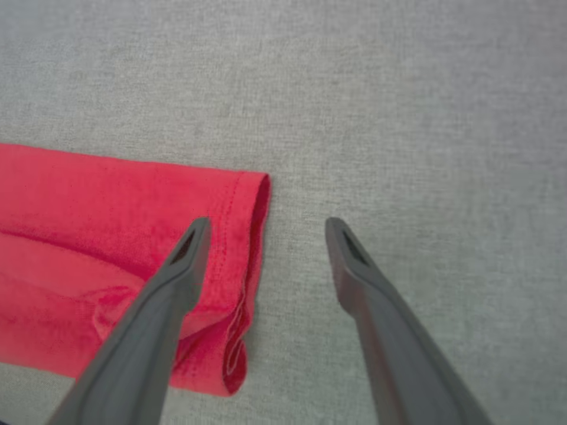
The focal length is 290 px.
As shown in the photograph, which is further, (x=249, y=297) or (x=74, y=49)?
(x=74, y=49)

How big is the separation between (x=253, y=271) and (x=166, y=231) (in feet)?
0.180

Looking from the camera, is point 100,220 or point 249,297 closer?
point 249,297

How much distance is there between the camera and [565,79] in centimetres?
14.7

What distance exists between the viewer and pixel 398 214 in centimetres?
14.4

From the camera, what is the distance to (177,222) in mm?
158

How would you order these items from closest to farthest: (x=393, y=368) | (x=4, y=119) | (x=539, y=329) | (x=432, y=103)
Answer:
(x=393, y=368)
(x=539, y=329)
(x=432, y=103)
(x=4, y=119)

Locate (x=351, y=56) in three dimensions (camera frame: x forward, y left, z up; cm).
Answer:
(16.4, -3.8, 8.7)

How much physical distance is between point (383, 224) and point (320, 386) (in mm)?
83

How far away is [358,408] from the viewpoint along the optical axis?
0.443 feet

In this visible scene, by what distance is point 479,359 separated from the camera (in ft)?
0.429

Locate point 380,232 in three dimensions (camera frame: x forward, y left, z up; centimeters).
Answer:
(14.3, -4.6, -1.0)

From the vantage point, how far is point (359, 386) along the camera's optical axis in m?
0.136

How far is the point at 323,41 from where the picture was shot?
16.9cm

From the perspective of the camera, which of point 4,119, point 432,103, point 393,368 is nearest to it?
point 393,368

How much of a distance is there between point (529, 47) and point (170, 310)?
0.686ft

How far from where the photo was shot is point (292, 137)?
15.7 cm

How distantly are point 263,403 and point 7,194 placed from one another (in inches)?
8.16

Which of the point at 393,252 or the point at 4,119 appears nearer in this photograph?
the point at 393,252

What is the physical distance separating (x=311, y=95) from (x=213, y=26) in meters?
0.084

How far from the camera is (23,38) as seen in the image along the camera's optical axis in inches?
8.50

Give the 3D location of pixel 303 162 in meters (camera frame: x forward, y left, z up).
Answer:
(0.154, -0.011, 0.027)

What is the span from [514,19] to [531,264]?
0.131m
